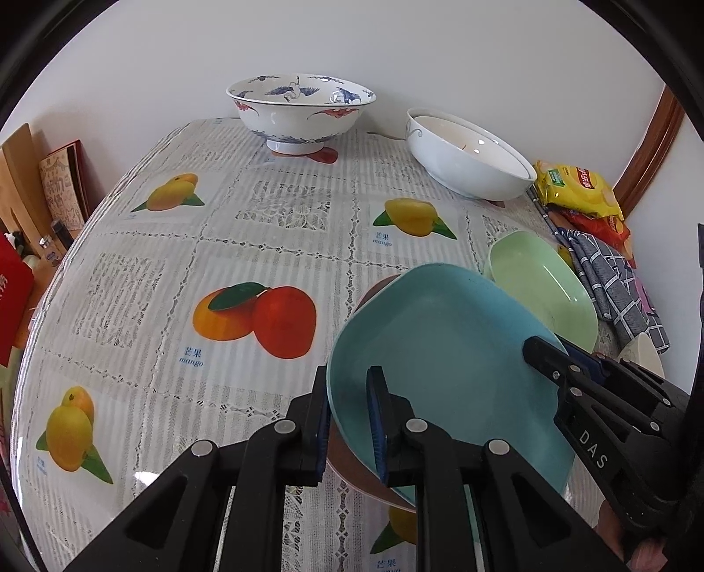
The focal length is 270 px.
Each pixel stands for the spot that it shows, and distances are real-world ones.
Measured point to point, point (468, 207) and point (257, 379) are 27.9 cm apart.
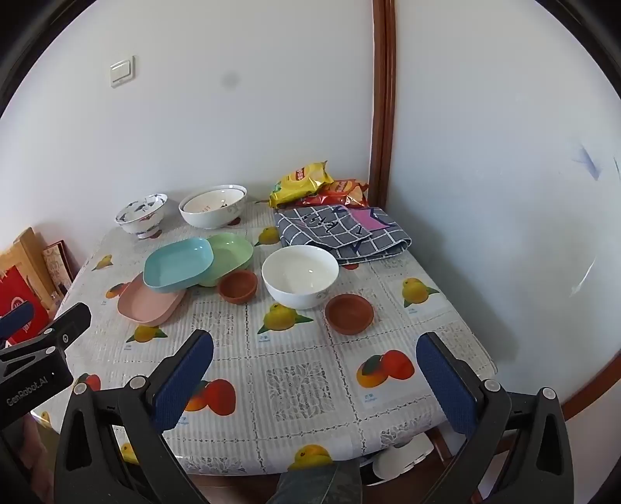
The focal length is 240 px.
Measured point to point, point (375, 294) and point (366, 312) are 7.4 cm apart.
